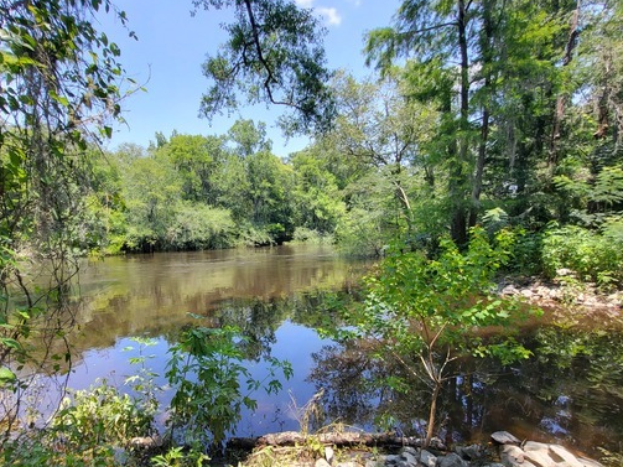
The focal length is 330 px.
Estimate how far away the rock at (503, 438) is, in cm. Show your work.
Opposite edges: (490, 438), (520, 439)
Physical span ~ 29.6 cm
Span in pixels = sqrt((520 - 490)**2 + (439 - 438)**2) = 30 px
Distance = focal length * physical span / span in pixels = 330 * 29.6 / 30 = 325.6 cm
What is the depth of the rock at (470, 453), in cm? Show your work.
Opposite edges: (456, 453), (482, 450)
Physical span ~ 24.9 cm
Span in pixels = sqrt((482 - 456)**2 + (453 - 450)**2) = 26 px
Distance = focal length * physical span / span in pixels = 330 * 24.9 / 26 = 316.0 cm
